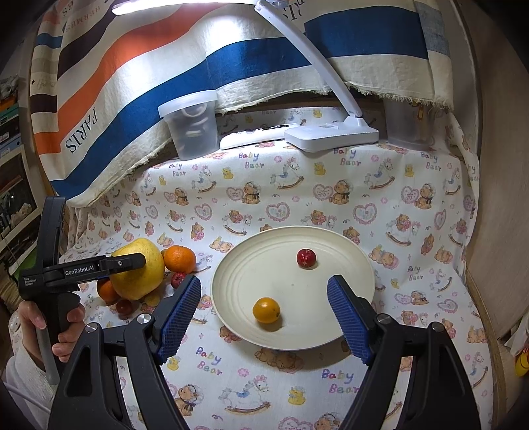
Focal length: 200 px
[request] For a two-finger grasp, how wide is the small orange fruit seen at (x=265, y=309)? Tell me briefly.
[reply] That'd be about 2.8 cm.
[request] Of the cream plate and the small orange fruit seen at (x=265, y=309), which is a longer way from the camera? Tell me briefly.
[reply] The cream plate is further away.
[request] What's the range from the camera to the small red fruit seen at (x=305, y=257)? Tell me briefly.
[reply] That's 25.6 cm.
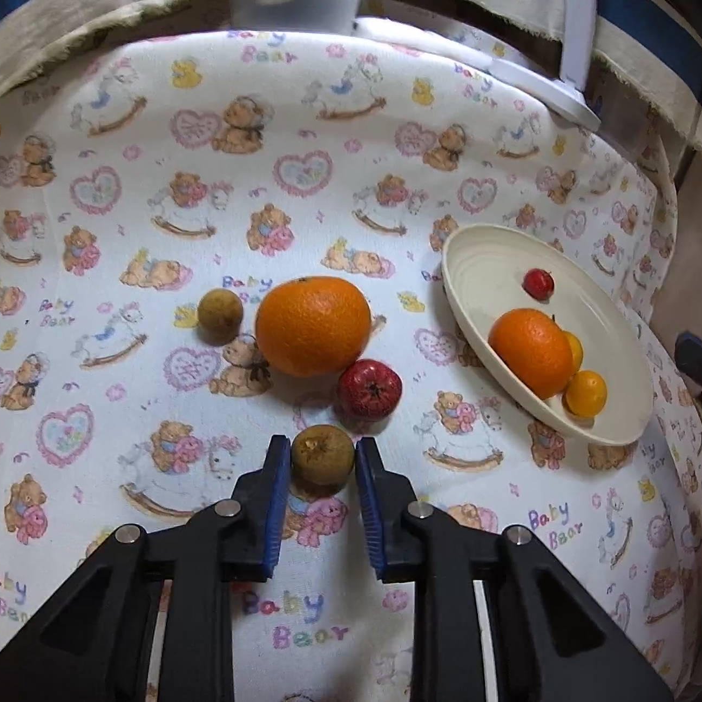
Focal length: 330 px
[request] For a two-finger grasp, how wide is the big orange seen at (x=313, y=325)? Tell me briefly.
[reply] That'd be about 4.8 cm.
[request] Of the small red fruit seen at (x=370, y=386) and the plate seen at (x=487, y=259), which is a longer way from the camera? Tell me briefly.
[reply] The plate is further away.
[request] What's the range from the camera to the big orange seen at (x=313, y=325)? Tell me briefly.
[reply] That's 12.5 cm.
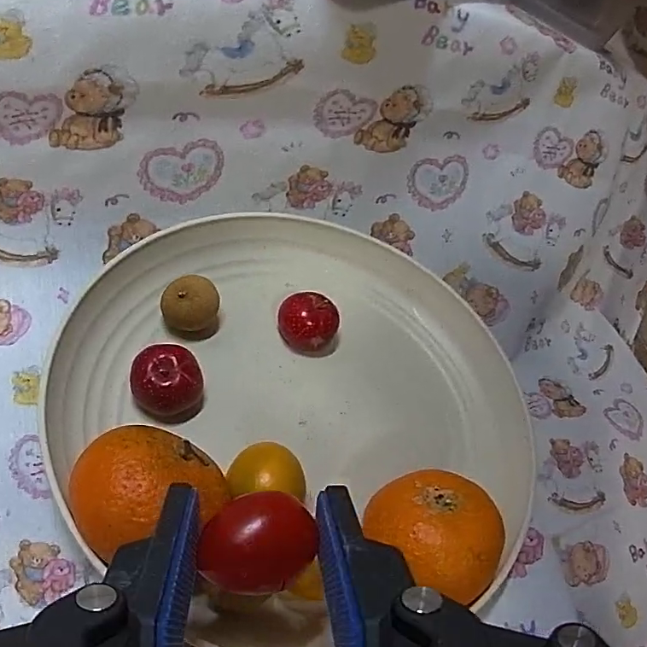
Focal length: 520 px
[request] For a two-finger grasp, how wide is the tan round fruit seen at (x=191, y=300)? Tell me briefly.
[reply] That'd be about 2.4 cm.
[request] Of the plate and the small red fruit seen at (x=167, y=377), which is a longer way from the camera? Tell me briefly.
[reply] The plate is further away.
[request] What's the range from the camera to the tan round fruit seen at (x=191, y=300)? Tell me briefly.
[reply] That's 20.8 cm.
